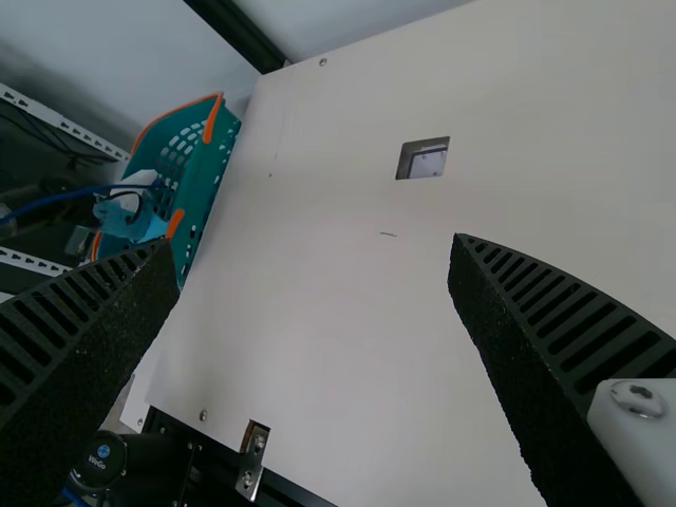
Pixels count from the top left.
spatial distance point (193, 242) to point (274, 435) (mm) = 362
est. distance point (552, 281) to point (380, 106) (mm) = 504
more distant: point (380, 106) or point (552, 281) = point (380, 106)
camera-to-point (358, 415) distance (mm) = 417
